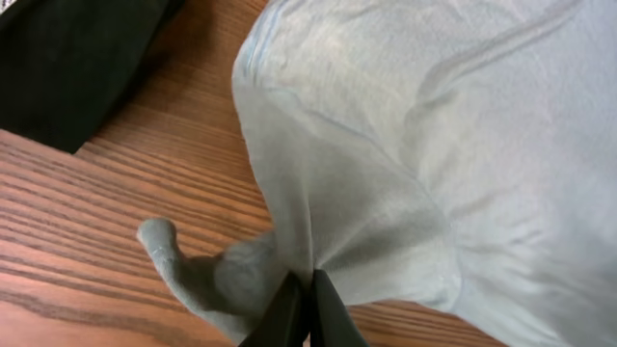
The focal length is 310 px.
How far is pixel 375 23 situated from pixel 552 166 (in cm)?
22.9

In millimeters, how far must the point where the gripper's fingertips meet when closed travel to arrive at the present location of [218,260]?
157

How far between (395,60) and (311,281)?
0.730ft

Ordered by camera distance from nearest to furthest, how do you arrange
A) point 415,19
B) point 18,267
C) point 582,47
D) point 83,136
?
point 83,136 < point 18,267 < point 415,19 < point 582,47

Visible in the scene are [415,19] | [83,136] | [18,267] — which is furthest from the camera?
[415,19]

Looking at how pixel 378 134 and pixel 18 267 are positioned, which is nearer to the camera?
pixel 18 267

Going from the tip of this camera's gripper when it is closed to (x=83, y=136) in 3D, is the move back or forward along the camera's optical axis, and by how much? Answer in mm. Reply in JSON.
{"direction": "forward", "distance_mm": 72}

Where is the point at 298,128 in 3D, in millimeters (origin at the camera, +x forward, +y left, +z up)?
(240, 8, 35)

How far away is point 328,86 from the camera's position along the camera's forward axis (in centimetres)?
24.3

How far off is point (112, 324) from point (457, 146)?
1.009 ft

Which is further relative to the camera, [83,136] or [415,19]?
[415,19]

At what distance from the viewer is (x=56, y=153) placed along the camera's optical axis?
18.9 centimetres

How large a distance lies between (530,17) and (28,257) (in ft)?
1.401

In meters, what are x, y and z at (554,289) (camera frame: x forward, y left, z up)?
(0.324, -0.258, -0.121)

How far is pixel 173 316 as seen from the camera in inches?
9.07

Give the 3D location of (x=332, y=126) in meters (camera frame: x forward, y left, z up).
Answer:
(0.248, -0.018, 0.038)

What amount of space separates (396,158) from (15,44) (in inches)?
9.54

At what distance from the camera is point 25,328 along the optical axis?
0.646ft

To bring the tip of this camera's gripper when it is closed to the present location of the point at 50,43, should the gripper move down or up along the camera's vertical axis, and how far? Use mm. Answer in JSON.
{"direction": "up", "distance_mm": 89}

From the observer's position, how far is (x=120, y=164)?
0.203 m

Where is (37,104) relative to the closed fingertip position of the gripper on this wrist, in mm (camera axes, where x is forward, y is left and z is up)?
(50, 127, 66)

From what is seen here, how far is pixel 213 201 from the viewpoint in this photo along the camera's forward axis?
22.9 cm

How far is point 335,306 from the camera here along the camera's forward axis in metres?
0.069

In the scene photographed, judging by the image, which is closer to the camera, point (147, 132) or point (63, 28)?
point (63, 28)

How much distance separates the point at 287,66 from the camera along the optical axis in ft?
0.768

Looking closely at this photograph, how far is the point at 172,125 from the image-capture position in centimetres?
21.1

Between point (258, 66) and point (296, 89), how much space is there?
0.032 meters
